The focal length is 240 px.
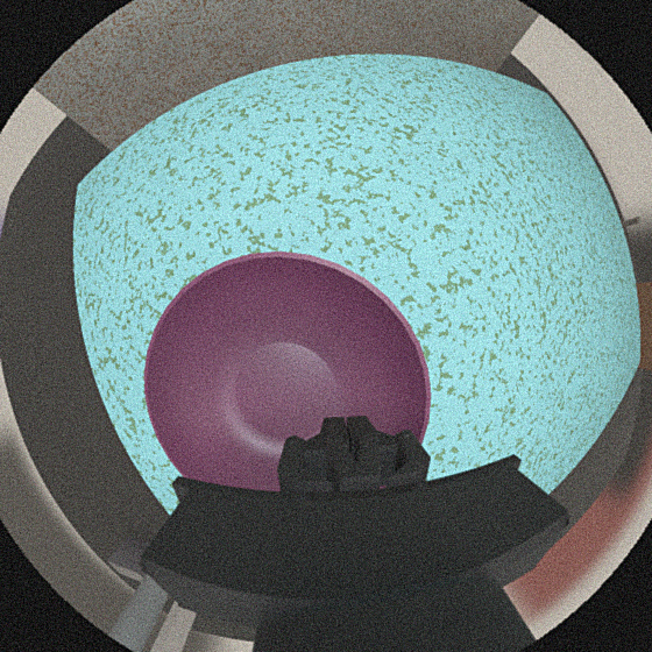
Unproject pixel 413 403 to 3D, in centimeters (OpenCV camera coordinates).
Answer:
(5.2, 4.6, 12.8)

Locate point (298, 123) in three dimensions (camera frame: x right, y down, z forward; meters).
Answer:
(-0.025, -0.185, 0.159)

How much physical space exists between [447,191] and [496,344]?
0.460 ft

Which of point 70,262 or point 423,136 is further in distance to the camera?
point 70,262

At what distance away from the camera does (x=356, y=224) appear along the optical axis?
163 millimetres

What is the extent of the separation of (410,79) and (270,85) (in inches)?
6.58

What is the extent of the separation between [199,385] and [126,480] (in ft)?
6.08

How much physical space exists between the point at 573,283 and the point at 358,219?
0.28 meters

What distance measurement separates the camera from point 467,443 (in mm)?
170

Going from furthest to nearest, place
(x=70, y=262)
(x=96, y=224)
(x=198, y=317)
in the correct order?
(x=70, y=262) > (x=96, y=224) > (x=198, y=317)

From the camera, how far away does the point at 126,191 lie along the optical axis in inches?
6.12

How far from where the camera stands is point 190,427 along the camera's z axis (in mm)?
139

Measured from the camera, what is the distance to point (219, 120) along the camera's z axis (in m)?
0.16

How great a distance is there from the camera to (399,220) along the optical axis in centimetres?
16.3

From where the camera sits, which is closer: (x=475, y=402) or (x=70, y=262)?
(x=475, y=402)

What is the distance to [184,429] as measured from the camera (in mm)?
135

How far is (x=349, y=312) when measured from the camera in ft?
0.46
